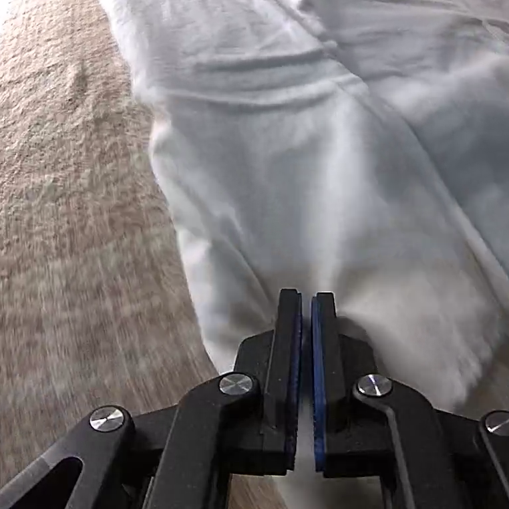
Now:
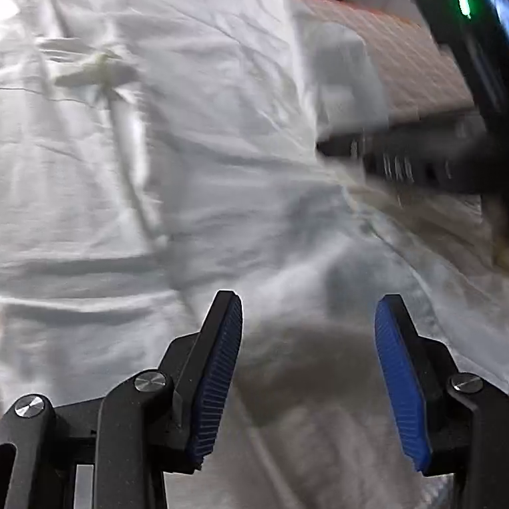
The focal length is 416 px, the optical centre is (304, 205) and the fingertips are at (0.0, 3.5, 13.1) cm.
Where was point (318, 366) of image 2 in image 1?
out of view
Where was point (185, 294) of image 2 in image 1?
[365, 81]
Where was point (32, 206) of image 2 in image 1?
[190, 26]
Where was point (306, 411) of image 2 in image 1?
[504, 193]
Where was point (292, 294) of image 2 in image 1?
[468, 82]
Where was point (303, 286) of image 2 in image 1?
[475, 77]
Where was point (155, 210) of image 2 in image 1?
[317, 22]
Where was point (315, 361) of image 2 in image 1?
[506, 137]
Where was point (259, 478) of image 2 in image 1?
[468, 260]
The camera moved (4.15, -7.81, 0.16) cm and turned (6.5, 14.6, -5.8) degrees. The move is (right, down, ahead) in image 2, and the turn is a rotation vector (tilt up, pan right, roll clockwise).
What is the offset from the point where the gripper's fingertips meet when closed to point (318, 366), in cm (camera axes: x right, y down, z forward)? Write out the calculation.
Same point in image 1: out of view, so can't triangulate
Estimated depth ~ 19.7 cm
Right of the camera ~ 0.7 cm
Down from the camera ~ 8.1 cm
Offset = (right, down, depth) - fingertips = (0.7, 8.1, 19.7) - (0.0, 3.5, 13.1) = (0.7, 4.6, 6.6) cm
Between the fingers? no
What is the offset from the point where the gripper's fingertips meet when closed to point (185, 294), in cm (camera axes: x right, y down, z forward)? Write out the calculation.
Same point in image 1: (365, 81)
Lens distortion: small
Without the rotation = (365, 81) rotated by (-6.5, -14.6, 5.8) degrees = (268, 133)
Shift in y = 133 - 294 = -161 px
Pixels from centre = 133 - 205 = -72 px
Depth = (focal length * move down - pixels from centre * move ahead) / shift = (416 * (-7.81) - (-72) * 0.16) / (-161) = (-3248.96 - (-11.52)) / (-161) = -3237.44 / (-161) = 20.1 cm
Right of the camera ~ -6.0 cm
Down from the camera ~ 4.5 cm
Offset = (right, down, depth) - fingertips = (-6.0, 4.5, 20.1) - (0.0, 3.5, 13.1) = (-6.0, 1.0, 7.0) cm
Between the fingers? no
